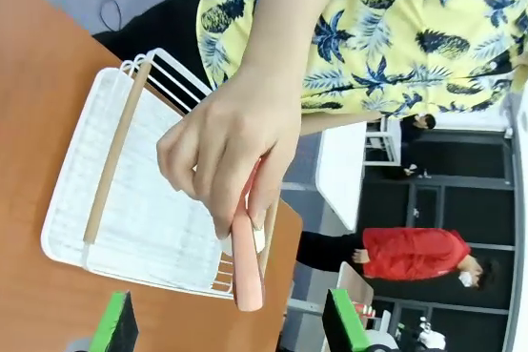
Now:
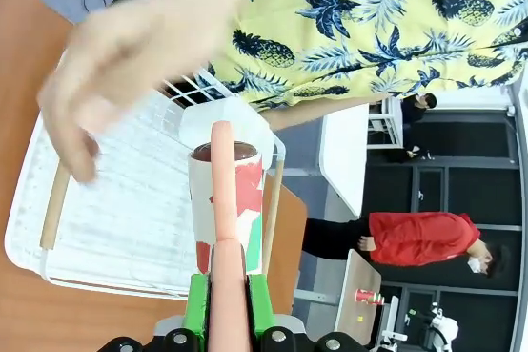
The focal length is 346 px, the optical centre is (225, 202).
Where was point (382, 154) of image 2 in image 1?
[379, 170]
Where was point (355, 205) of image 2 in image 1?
[349, 220]
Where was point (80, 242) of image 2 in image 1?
[104, 240]
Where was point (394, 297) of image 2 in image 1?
[385, 311]
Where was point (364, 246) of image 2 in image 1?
[358, 258]
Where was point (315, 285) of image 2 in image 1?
[309, 295]
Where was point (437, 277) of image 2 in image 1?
[429, 293]
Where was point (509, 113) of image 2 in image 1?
[506, 135]
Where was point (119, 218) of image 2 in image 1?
[137, 222]
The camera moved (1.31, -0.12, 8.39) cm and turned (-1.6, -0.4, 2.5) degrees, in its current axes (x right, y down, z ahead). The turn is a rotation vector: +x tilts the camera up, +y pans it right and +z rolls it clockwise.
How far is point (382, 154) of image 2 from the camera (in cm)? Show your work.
In image 1: (379, 170)
Lens distortion: too large to triangulate
Depth ≈ 519.3 cm
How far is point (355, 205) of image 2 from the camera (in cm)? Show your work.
In image 1: (349, 220)
Lens distortion: too large to triangulate
Depth ≈ 148.2 cm
